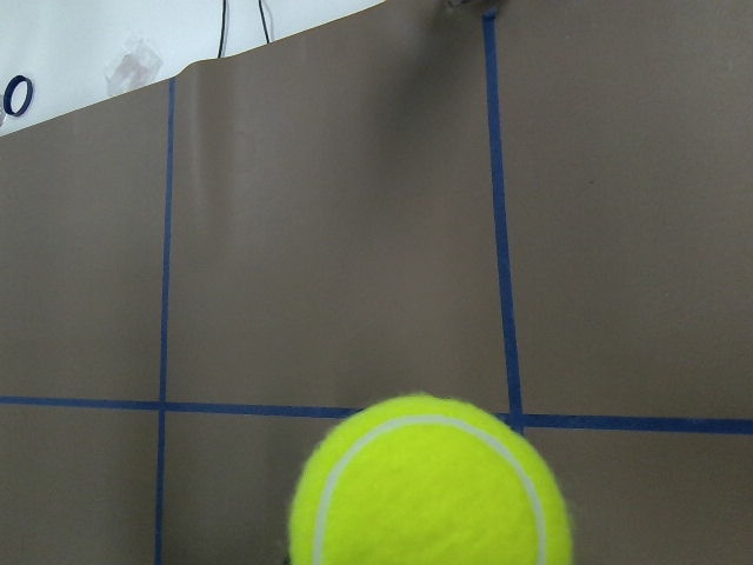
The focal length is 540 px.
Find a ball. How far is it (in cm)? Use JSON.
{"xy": [419, 479], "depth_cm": 12.9}
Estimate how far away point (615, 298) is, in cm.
42.6
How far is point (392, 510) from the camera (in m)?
0.126
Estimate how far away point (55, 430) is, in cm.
72.4
